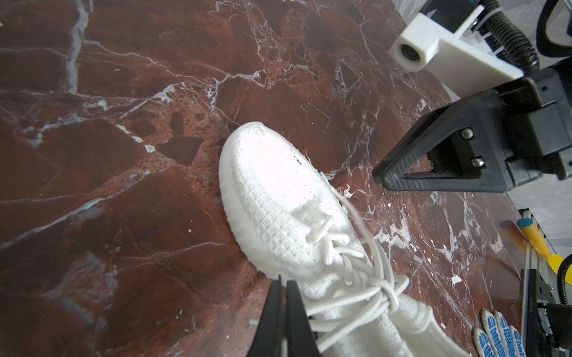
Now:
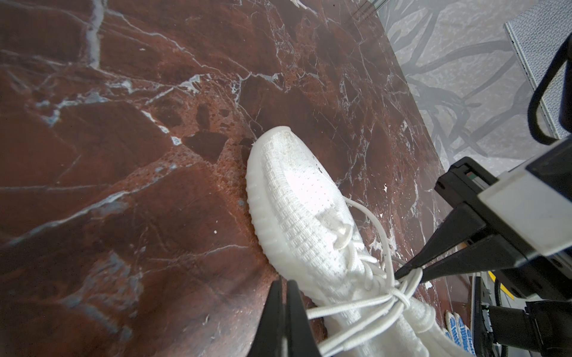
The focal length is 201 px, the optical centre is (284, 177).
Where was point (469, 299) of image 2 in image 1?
[521, 295]
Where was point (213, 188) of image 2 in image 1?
[187, 189]
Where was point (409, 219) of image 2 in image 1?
[429, 207]
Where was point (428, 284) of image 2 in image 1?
[456, 278]
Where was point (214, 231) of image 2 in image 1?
[189, 230]
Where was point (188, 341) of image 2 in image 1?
[161, 333]
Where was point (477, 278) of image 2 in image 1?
[532, 272]
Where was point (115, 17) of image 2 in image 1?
[91, 45]
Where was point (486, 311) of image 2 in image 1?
[543, 310]
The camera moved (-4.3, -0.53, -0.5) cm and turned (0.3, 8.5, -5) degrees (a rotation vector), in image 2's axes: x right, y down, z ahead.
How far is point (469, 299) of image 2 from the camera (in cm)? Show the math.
Match in image 1: (521, 295)
Lens distortion: small, but non-square pixels can throw off triangulation
Estimated depth: about 42.4 cm
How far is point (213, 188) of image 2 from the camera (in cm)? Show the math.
Match in image 1: (187, 189)
Lens distortion: small
Without the rotation = (187, 189) rotated by (-0.3, -8.5, 5) degrees = (146, 181)
Disparity in x = 146 - 213 = -67 px
Pixels from centre = 146 - 284 = -138 px
Depth = (focal length * move right - pixels from centre * move ahead) / disparity = (201 * (-4.3) - (-138) * (-0.5)) / (-67) = (-864.3 - 69) / (-67) = -933.3 / (-67) = 13.9 cm
